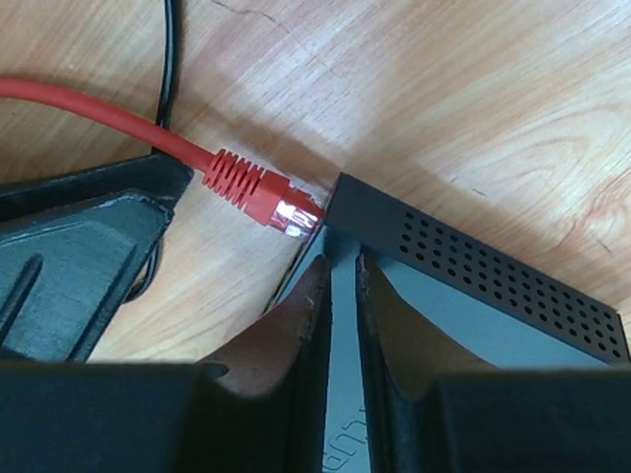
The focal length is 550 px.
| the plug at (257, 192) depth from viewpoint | 15.4 centimeters |
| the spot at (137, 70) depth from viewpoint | 15.6 centimeters |
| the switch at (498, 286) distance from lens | 15.5 centimeters |
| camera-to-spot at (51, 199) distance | 17.1 centimeters |
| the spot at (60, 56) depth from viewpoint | 16.0 centimeters |
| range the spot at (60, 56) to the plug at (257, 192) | 7.1 centimeters |
